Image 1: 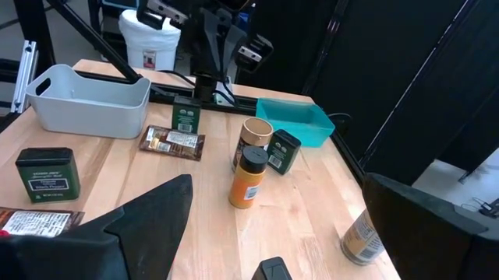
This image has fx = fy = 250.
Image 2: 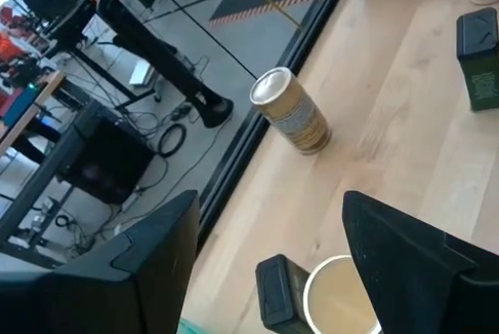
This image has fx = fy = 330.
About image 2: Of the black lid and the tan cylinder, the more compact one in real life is the black lid.
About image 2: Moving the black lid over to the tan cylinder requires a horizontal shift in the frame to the left.
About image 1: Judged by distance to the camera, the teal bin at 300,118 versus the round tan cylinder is farther.
